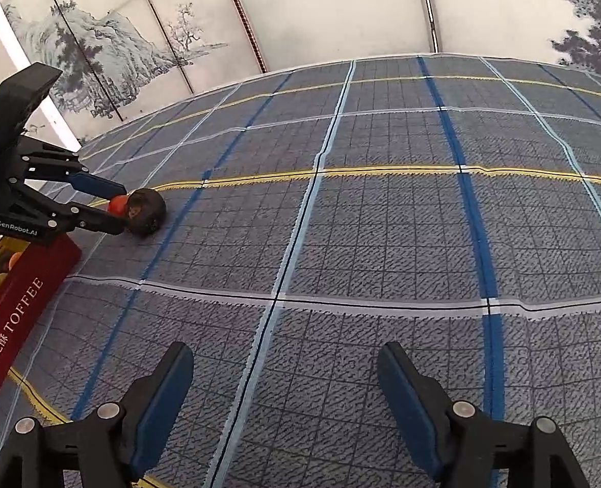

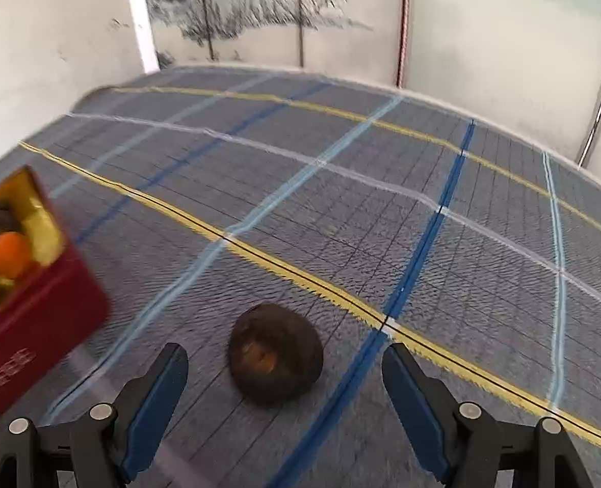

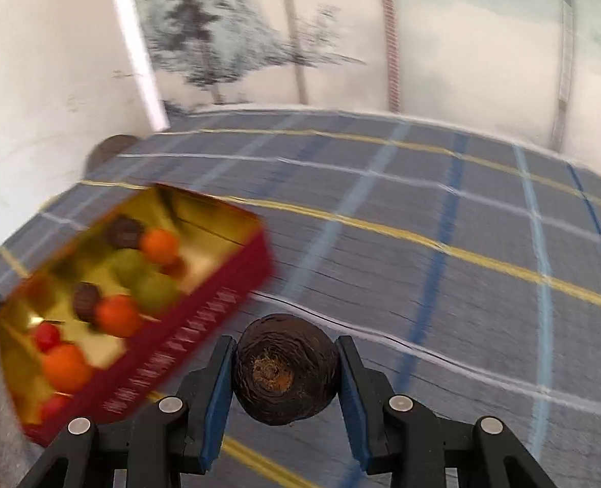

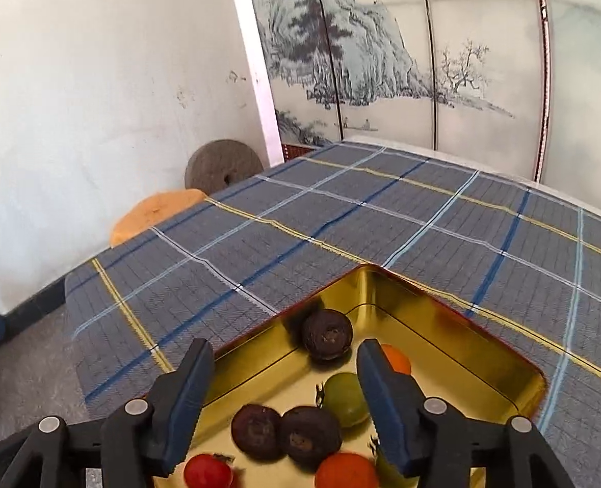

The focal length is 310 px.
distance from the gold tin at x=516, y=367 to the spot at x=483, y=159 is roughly 0.936 m
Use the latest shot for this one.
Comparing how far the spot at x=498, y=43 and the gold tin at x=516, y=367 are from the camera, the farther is the spot at x=498, y=43.
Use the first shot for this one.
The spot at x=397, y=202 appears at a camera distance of 0.184 m.
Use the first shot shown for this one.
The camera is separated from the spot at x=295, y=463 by 0.098 m.
